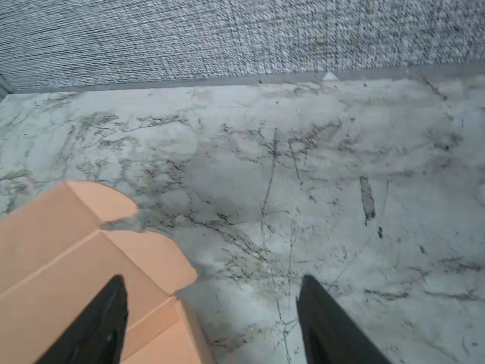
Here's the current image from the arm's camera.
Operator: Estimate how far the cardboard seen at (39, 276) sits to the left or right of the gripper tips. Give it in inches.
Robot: left 4.3 in
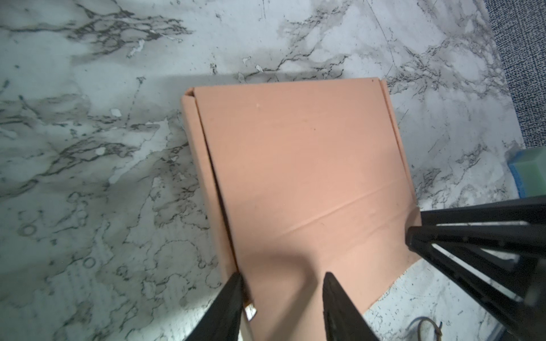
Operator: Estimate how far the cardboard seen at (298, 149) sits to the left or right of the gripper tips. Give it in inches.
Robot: right 0.4 in
